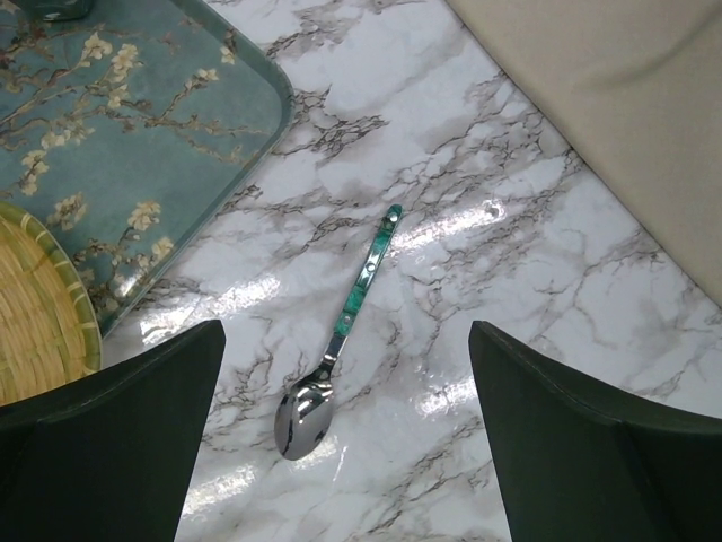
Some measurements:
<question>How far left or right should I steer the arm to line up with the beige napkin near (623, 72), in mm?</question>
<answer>Maybe 251 mm to the right.</answer>
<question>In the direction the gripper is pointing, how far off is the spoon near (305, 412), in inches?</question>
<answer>The spoon near (305, 412): 1.9 in.</answer>
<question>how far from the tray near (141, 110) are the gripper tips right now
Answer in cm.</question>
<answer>approx 29.9 cm</answer>
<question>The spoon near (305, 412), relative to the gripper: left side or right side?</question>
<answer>Easy: left.</answer>
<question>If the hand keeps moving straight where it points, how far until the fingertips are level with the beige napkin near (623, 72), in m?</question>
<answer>Something like 0.330 m.</answer>
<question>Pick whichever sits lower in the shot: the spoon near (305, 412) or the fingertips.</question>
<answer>In the shot, the spoon near (305, 412) appears lower than the fingertips.</answer>
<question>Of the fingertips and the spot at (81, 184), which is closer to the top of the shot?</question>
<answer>The spot at (81, 184) is closer to the top edge than the fingertips.</answer>
